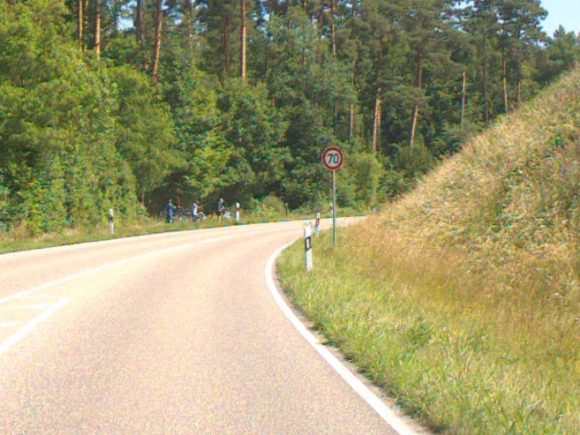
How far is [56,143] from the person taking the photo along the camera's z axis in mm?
54430

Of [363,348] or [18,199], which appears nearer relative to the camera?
[363,348]

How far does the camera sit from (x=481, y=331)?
16.3 m

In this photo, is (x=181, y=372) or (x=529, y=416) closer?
(x=529, y=416)

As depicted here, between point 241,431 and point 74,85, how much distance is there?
1823 inches

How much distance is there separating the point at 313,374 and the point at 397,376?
108cm

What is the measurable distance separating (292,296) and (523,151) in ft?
43.5

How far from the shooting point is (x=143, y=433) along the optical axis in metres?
9.53

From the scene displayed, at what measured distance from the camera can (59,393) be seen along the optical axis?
445 inches

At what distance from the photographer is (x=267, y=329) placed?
17.5m

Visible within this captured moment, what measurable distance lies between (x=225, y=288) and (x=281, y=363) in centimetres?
1117

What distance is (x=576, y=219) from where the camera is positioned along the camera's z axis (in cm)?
2623

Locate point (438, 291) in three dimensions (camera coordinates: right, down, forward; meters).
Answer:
(2.18, 1.05, 21.44)

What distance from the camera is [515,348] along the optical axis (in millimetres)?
14893

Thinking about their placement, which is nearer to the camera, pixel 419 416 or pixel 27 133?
pixel 419 416

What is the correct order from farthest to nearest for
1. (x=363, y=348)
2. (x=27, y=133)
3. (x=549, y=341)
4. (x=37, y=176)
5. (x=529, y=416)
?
1. (x=37, y=176)
2. (x=27, y=133)
3. (x=549, y=341)
4. (x=363, y=348)
5. (x=529, y=416)

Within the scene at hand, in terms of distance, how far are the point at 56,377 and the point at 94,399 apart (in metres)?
1.54

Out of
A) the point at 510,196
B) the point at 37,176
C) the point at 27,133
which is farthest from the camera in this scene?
the point at 37,176

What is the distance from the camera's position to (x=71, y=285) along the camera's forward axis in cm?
2482

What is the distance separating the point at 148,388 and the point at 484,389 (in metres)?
2.91

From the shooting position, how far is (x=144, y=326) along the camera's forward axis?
17.3 m

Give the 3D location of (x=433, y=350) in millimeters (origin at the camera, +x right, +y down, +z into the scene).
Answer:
(1391, 1231, 14052)

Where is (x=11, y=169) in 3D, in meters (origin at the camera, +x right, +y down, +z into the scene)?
(-10.66, -1.73, 53.80)
